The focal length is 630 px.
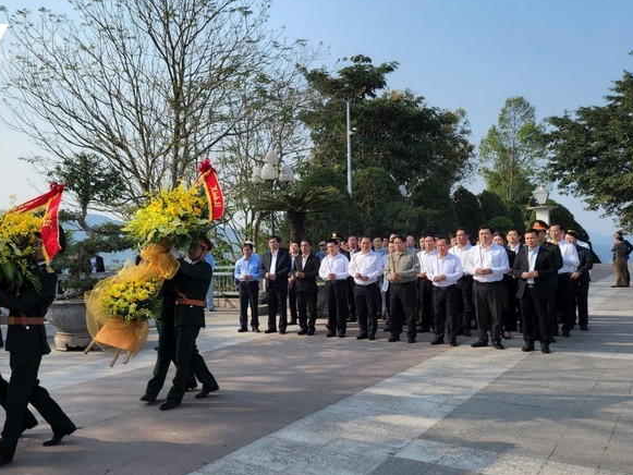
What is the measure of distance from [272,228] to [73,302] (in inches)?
273

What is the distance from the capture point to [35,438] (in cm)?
509

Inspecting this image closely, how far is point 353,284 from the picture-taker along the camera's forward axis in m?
12.0

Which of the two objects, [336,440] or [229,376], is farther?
[229,376]

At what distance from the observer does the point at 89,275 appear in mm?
10309

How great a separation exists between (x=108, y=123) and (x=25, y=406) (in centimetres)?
1375

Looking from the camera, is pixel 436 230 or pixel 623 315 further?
pixel 436 230

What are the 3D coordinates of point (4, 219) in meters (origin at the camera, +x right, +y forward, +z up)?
(-2.47, 4.80, 0.14)

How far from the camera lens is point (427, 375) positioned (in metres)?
7.73

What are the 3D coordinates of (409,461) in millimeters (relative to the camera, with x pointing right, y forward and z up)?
(669, 4618, -1628)

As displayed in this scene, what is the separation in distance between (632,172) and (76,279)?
32763 mm

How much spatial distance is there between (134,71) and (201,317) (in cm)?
1228

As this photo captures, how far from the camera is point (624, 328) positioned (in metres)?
11.9

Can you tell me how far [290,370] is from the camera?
26.6ft

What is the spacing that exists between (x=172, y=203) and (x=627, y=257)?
18020 millimetres

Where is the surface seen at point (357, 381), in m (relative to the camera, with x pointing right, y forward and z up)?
(0.48, 7.35, -1.68)

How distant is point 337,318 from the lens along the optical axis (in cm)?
1164

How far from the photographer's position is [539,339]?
10.00m

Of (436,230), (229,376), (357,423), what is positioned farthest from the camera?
(436,230)

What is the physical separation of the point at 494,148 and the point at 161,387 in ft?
174

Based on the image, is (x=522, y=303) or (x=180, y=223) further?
(x=522, y=303)

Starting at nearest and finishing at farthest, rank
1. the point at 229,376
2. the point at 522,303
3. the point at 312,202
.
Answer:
1. the point at 229,376
2. the point at 522,303
3. the point at 312,202

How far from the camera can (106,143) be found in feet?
57.2
